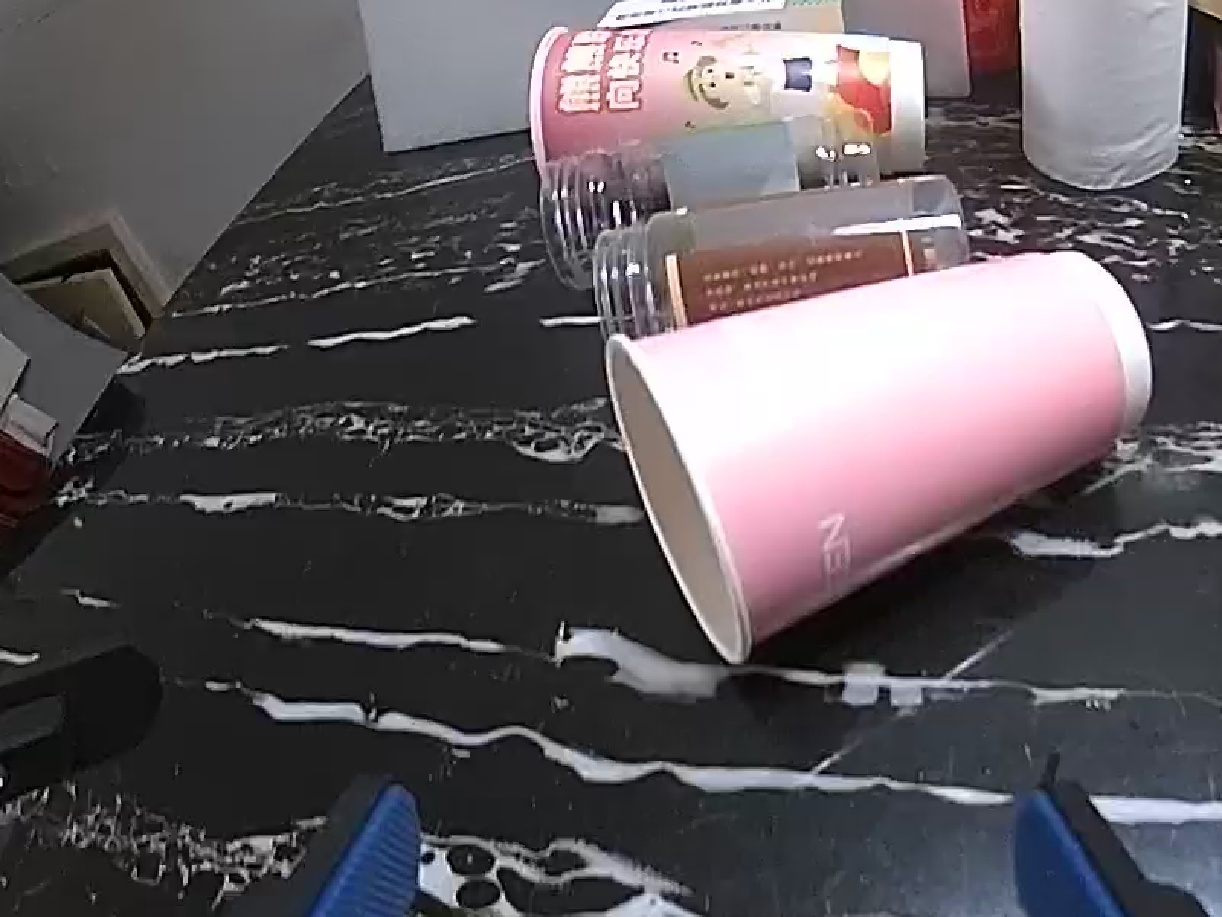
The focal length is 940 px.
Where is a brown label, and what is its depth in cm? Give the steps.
Location: (749, 275)
Opposite edges: (669, 291), (913, 256)
Size in the image = sqrt((913 - 669)^2 + (291 - 256)^2) = 246 px
Real size ≈ 7.8 cm
Depth = focal length * real size / size in the image = 940 * 7.8 / 246 = 29.8 cm
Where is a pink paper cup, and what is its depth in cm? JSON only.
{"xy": [826, 440], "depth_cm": 20.9}
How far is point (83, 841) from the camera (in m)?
0.265
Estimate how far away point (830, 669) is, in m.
0.255
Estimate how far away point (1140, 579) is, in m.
0.250
